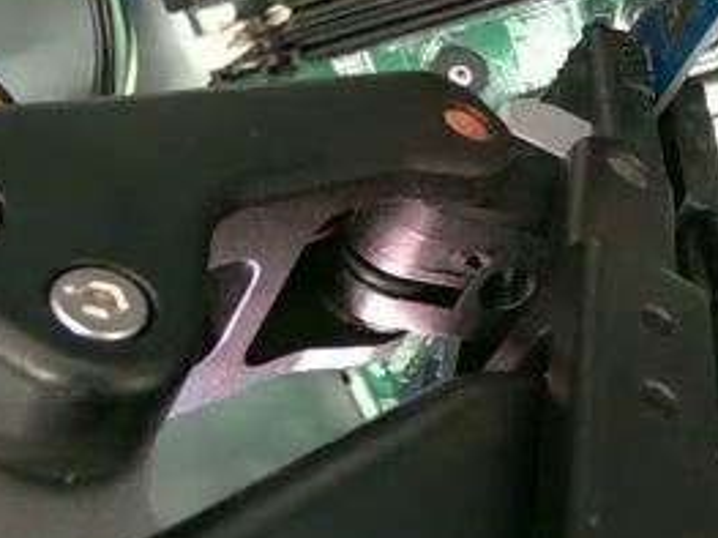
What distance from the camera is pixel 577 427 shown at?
0.079 metres

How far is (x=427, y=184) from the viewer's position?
0.110m

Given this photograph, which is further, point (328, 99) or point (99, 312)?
point (328, 99)

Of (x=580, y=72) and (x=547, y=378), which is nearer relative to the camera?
(x=547, y=378)

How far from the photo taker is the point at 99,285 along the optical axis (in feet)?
0.257

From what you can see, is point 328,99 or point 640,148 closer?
point 328,99

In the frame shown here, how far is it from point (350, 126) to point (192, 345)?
0.036 m

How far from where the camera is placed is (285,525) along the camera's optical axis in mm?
71

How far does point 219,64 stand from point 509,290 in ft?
0.386

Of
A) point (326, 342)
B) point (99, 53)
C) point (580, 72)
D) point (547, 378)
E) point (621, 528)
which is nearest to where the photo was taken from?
point (621, 528)

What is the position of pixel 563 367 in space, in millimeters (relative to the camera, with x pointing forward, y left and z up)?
(88, -17, -8)

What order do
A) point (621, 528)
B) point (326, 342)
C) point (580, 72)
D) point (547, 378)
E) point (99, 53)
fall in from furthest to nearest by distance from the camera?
point (99, 53), point (580, 72), point (326, 342), point (547, 378), point (621, 528)

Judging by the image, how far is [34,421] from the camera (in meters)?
0.074

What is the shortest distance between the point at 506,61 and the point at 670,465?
154 mm

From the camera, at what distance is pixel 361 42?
0.724 ft

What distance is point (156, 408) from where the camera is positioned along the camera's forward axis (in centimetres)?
7.7

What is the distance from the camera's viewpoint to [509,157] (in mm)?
116

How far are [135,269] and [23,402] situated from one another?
12 millimetres

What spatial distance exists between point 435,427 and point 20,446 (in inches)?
1.12

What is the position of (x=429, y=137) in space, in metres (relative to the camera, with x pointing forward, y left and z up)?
(0.111, -0.007, 0.013)

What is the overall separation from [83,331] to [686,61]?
10.5 centimetres

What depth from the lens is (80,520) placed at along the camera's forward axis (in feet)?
0.252

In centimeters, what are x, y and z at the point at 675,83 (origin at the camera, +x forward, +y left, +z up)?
(15.1, -4.6, 2.7)
